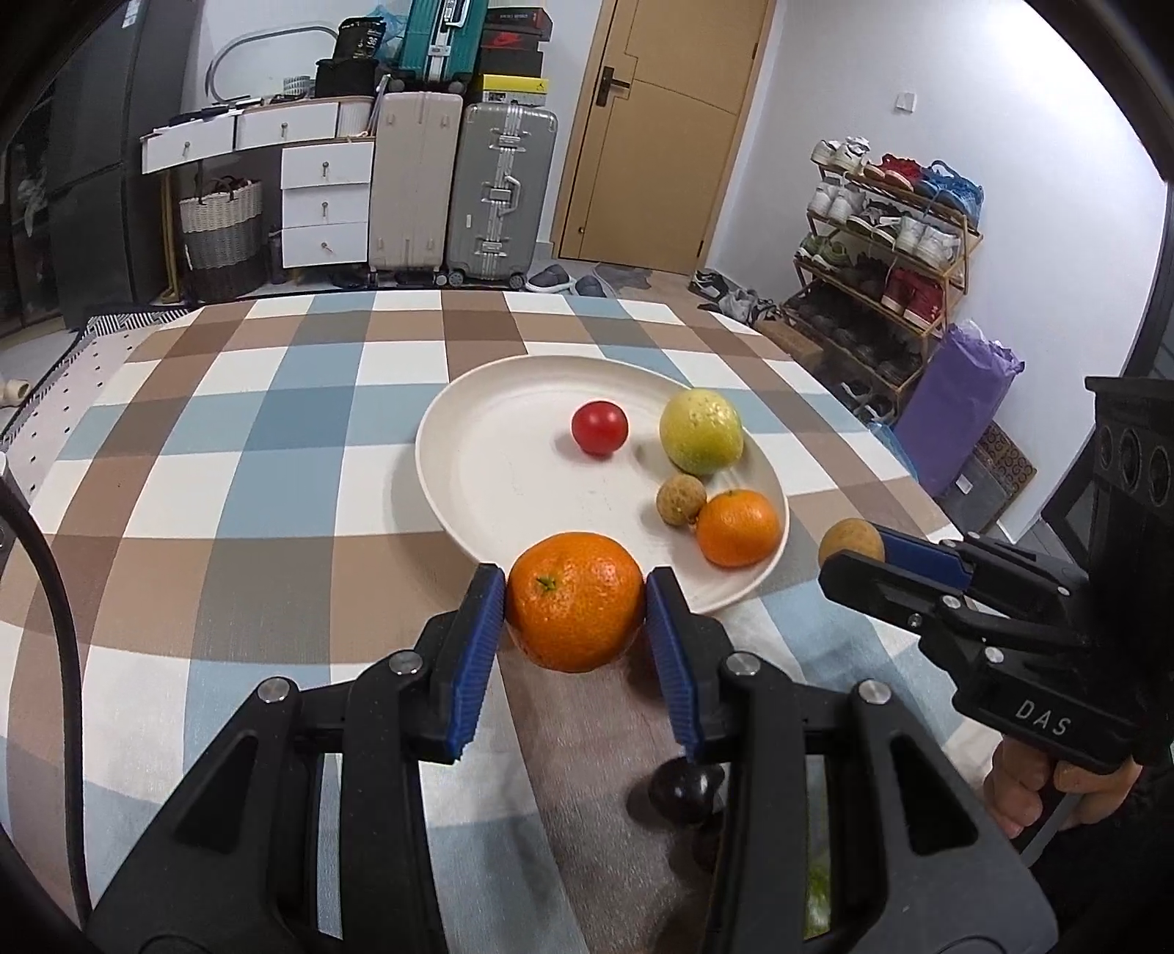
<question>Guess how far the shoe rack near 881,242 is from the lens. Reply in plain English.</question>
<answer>The camera is separated from the shoe rack near 881,242 by 120.4 cm.</answer>
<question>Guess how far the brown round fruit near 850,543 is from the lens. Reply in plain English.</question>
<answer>The camera is separated from the brown round fruit near 850,543 by 14.1 cm.</answer>
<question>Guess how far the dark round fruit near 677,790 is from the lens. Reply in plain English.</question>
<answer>The camera is separated from the dark round fruit near 677,790 by 11.7 cm.</answer>
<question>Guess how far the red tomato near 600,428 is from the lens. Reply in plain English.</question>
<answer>The camera is separated from the red tomato near 600,428 by 25.0 cm.</answer>
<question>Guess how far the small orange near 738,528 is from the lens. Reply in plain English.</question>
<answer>The camera is separated from the small orange near 738,528 by 19.7 cm.</answer>
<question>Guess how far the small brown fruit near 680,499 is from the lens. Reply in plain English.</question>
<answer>The camera is separated from the small brown fruit near 680,499 by 21.8 cm.</answer>
